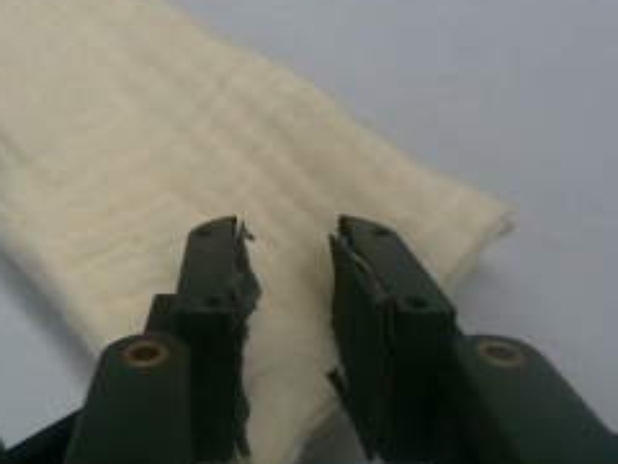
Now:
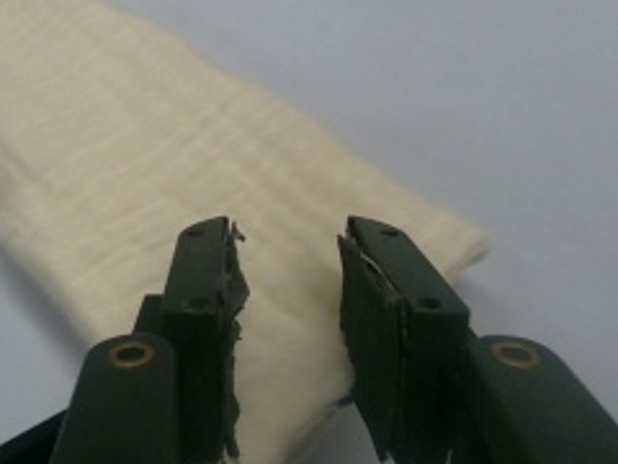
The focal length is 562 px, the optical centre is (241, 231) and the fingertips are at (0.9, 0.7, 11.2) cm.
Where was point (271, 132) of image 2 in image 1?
[272, 110]
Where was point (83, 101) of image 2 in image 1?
[76, 72]
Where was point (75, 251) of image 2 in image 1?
[71, 241]
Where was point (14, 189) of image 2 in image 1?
[2, 171]
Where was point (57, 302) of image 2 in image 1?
[48, 294]
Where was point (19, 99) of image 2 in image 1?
[9, 74]
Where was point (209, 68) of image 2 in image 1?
[210, 35]
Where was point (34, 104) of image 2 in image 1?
[25, 80]
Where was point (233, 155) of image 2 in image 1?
[234, 139]
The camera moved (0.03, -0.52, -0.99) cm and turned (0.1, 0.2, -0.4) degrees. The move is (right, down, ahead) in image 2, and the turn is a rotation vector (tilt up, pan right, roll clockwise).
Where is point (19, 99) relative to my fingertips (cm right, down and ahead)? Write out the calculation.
Match in image 1: (9, 74)
Lens distortion: small
Corrected for the turn = (9, 74) rotated by (-0.1, -0.2, 0.4) degrees = (8, 73)
Disparity in y = 73 − 99 = -26 px
Pixels from centre = 73 − 231 = -158 px
Depth = (focal length × move down − pixels from centre × move ahead) ÷ disparity = (562 × (-0.52) − (-158) × (-0.99)) ÷ (-26) = (-292.24 − 156.42) ÷ (-26) = -448.66 ÷ (-26) = 17.3 cm
Right of the camera = (x − centre x) × depth ÷ focal length = (19 − 241) × 17.3 ÷ 562 = -6.8 cm
Down from the camera = (y − centre y) × depth ÷ focal length = (99 − 231) × 17.3 ÷ 562 = -4.1 cm
Offset = (right, down, depth) − fingertips = (-6.8, -4.1, 17.3) − (0.9, 0.7, 11.2) = (-7.7, -4.8, 6.1) cm
If I closed now, would that point be between the fingertips? no
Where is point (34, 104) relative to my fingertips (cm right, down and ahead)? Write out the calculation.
Match in image 1: (25, 80)
Lens distortion: small
Corrected for the turn = (25, 80) rotated by (-0.1, -0.2, 0.4) degrees = (24, 79)
Disparity in y = 79 − 104 = -25 px
Pixels from centre = 79 − 231 = -152 px
Depth = (focal length × move down − pixels from centre × move ahead) ÷ disparity = (562 × (-0.52) − (-152) × (-0.99)) ÷ (-25) = (-292.24 − 150.48) ÷ (-25) = -442.72 ÷ (-25) = 17.7 cm
Right of the camera = (x − centre x) × depth ÷ focal length = (34 − 241) × 17.7 ÷ 562 = -6.5 cm
Down from the camera = (y − centre y) × depth ÷ focal length = (104 − 231) × 17.7 ÷ 562 = -4.0 cm
Offset = (right, down, depth) − fingertips = (-6.5, -4.0, 17.7) − (0.9, 0.7, 11.2) = (-7.4, -4.7, 6.5) cm
If I closed now, would that point be between the fingertips? no
